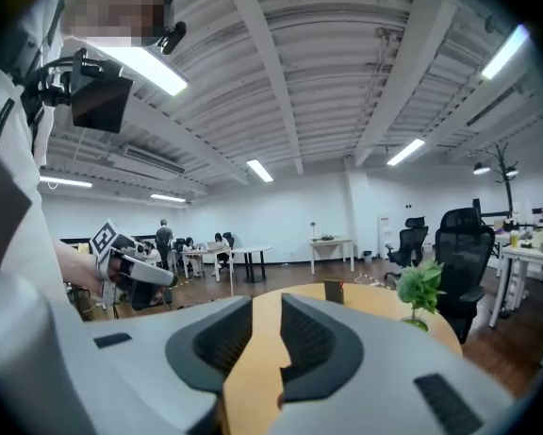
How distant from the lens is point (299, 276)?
3.11m

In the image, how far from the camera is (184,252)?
3582mm

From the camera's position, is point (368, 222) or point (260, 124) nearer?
point (260, 124)

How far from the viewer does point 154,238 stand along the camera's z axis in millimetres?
4304

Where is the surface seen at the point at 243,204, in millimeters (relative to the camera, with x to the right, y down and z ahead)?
(-917, -440, 4616)

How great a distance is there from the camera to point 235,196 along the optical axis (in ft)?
15.43

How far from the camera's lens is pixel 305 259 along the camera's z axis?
4.07 meters

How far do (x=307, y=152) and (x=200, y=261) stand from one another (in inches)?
169.46

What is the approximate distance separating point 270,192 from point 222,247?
7.130ft

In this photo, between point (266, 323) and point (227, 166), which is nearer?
point (266, 323)

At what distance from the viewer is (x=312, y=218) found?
13.368 ft

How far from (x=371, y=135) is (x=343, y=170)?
1.61 meters

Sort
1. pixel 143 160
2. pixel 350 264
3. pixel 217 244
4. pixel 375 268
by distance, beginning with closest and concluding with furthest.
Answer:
pixel 143 160
pixel 375 268
pixel 350 264
pixel 217 244

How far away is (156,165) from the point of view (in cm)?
229.0

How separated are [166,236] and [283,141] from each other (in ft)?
13.72

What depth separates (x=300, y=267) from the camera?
12.457 feet

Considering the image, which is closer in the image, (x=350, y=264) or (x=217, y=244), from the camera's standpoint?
(x=350, y=264)

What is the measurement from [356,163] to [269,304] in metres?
4.13

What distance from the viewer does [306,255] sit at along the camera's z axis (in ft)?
13.35

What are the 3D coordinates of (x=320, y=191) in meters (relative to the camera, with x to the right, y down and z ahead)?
(1.427, -0.781, 4.043)

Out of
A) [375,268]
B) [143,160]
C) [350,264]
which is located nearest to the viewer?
[143,160]

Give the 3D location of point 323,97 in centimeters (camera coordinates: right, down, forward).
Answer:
(81.4, -184.8, 176.1)

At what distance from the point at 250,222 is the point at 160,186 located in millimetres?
3411
